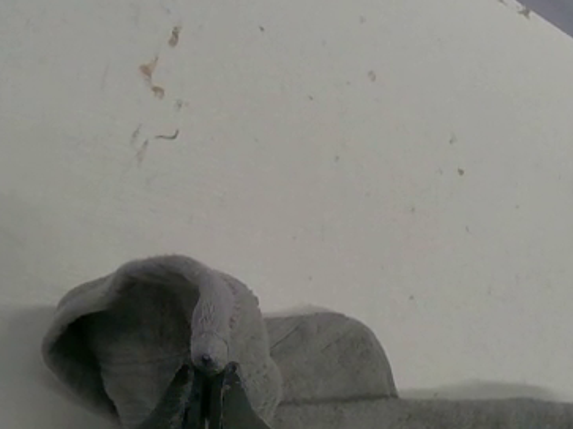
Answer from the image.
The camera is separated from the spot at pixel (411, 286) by 0.446 m.
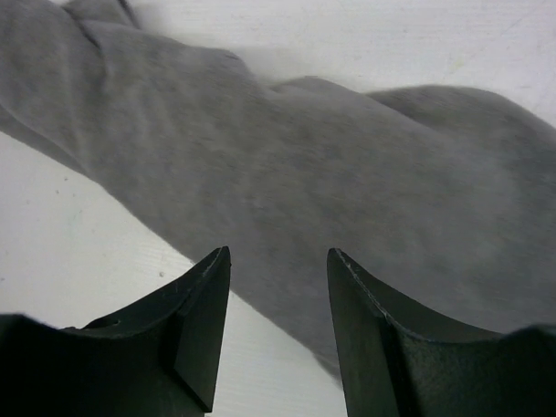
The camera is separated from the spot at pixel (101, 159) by 0.282 m.
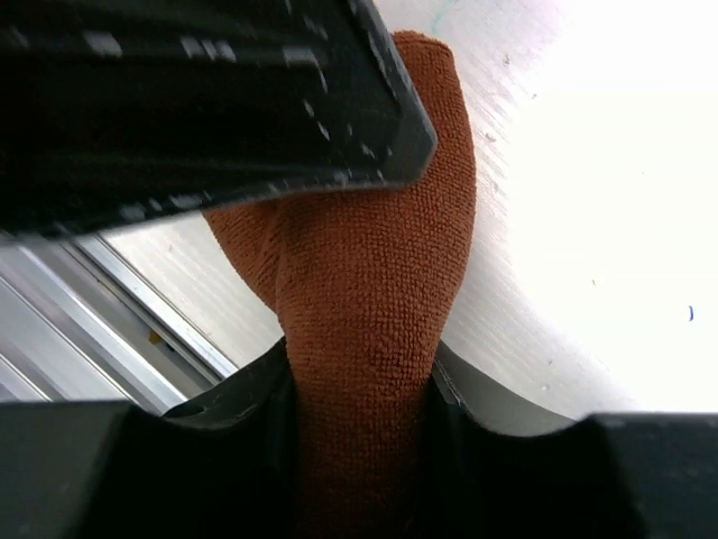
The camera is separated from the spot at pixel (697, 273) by 0.137 m.
